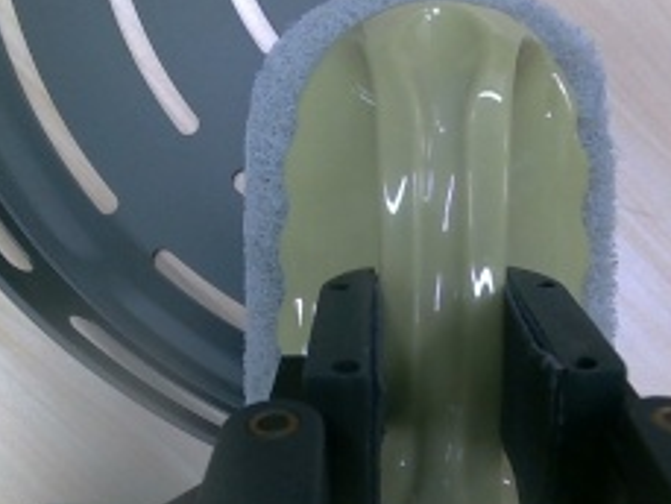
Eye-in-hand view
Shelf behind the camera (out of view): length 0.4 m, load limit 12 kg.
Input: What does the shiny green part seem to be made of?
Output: It seems to be made of smooth, glossy plastic.
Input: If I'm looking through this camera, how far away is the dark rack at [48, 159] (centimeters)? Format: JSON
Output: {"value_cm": 23}
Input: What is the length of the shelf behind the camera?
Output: 0.4 m
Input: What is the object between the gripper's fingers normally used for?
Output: Scrubbing and cleaning surfaces
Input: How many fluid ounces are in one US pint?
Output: 16 fluid ounces
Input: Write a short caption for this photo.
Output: A gripper holds a green-handled scrubber beside a dark slotted dish on a pale wooden surface.
